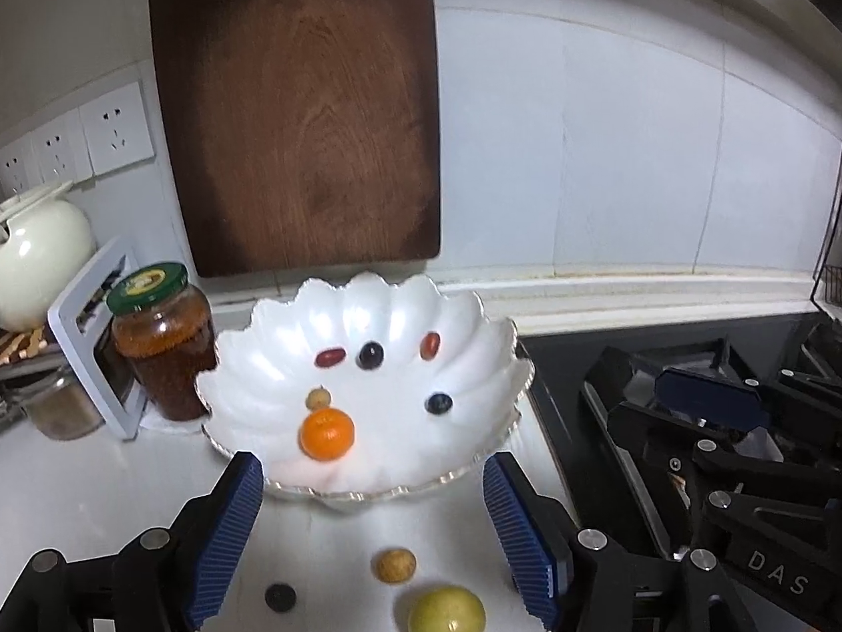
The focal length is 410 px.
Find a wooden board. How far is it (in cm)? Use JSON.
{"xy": [304, 99], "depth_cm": 32.1}
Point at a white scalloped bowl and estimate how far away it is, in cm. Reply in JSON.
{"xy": [258, 367], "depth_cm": 40.1}
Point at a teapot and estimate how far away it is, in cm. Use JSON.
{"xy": [31, 260], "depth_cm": 28.3}
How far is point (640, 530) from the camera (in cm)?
24.8
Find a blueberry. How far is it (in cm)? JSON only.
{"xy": [438, 403], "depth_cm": 36.0}
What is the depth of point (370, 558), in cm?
27.1
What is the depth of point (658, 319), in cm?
46.2
